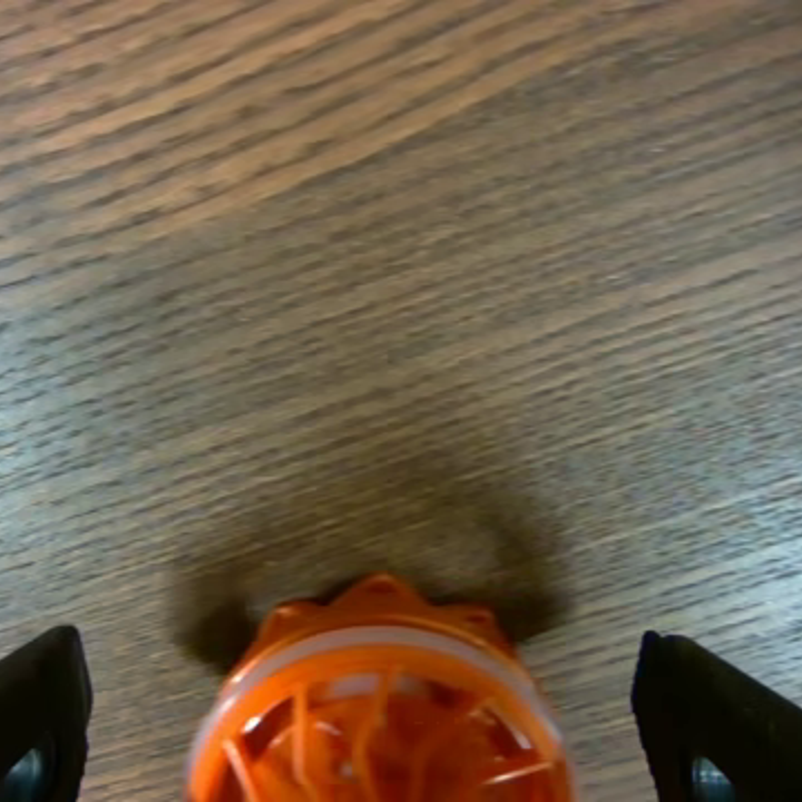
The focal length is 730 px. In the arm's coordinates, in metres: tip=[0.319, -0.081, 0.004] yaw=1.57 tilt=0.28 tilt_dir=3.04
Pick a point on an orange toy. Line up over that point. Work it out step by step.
Orange toy: pixel (379, 709)
Where the gripper would land: (379, 663)
Offset right in the image ≈ 0.000 m
Offset up in the image ≈ -0.001 m
Image right, in the arm's axes = (cos(yaw), sin(yaw)) = (cos(1.57), sin(1.57)) = (0.001, 1.000)
Image up, in the arm's axes = (-sin(yaw), cos(yaw)) = (-1.000, 0.001)
Move = offset right × image right + offset up × image up = 0.000 × (0.001, 1.000) + (-0.001) × (-1.000, 0.001) = (0.001, 0.000) m
Goal = tip + move = (0.319, -0.081) + (0.001, 0.000) = (0.320, -0.081) m
Length of the move = √(0.001² + 0.000²) = 0.001 m
Lined up before the move (within 0.02 m)? 0.001 < 0.02, so yes
